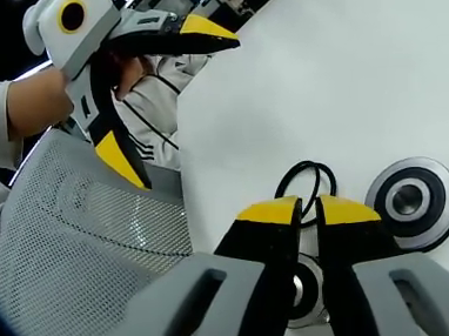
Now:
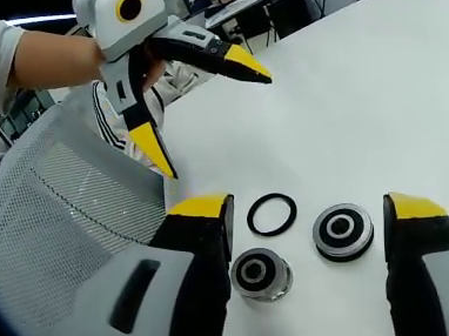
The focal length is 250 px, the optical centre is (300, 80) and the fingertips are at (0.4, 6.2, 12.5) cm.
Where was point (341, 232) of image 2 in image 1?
[411, 208]
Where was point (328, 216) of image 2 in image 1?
[384, 186]
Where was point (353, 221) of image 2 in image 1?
[426, 187]
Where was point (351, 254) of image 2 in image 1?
[437, 240]
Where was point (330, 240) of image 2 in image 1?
[397, 226]
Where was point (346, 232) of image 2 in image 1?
[419, 207]
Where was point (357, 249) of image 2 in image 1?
[444, 230]
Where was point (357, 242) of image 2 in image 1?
[442, 220]
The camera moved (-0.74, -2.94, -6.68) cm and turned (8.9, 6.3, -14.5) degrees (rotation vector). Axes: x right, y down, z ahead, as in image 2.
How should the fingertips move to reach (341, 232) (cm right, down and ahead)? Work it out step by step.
Match in image 1: (411, 208)
Lens distortion: too large to triangulate
Depth ≈ 14.6 cm
Right of the camera ≈ 2.8 cm
Down from the camera ≈ 10.3 cm
From the fingertips = (right, down, depth) − fingertips = (2.8, 10.3, 14.6) − (0.4, 6.2, 12.5) = (2.4, 4.1, 2.1) cm
Would the fingertips close on that exact spot? no
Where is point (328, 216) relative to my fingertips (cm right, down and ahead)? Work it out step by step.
Match in image 1: (384, 186)
Lens distortion: too large to triangulate
Depth ≈ 16.0 cm
Right of the camera ≈ 2.0 cm
Down from the camera ≈ 9.8 cm
From the fingertips = (right, down, depth) − fingertips = (2.0, 9.8, 16.0) − (0.4, 6.2, 12.5) = (1.6, 3.6, 3.5) cm
Would the fingertips close on that exact spot? no
